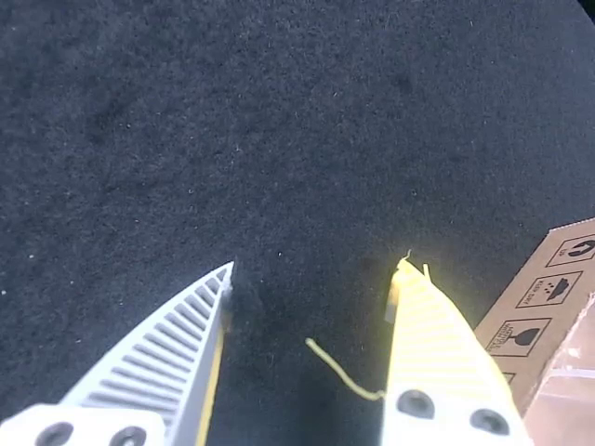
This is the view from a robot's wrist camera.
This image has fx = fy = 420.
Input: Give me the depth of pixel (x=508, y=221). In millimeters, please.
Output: Maybe 220 millimeters.
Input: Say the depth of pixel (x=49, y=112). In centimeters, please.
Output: That's 15.6 centimeters.
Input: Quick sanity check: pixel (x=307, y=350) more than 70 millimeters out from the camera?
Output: yep
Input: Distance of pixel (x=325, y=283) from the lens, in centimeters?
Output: The camera is 17.6 centimeters from pixel (x=325, y=283).
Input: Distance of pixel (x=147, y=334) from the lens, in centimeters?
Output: 10.3 centimeters.
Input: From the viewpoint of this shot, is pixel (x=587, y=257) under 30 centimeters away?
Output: yep
